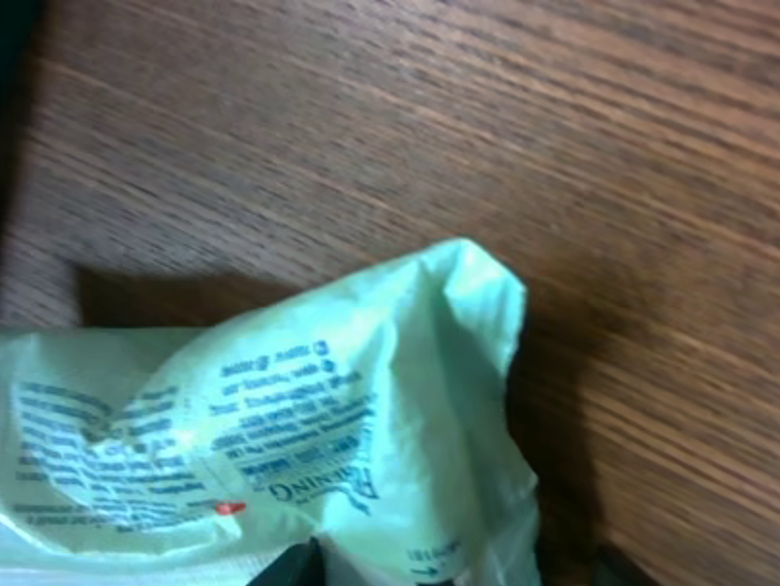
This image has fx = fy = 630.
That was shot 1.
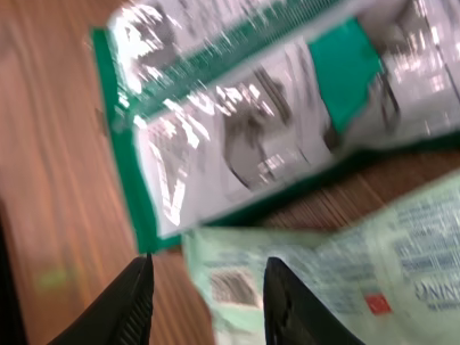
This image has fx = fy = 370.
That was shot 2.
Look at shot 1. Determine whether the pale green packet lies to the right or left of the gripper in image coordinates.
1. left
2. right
1
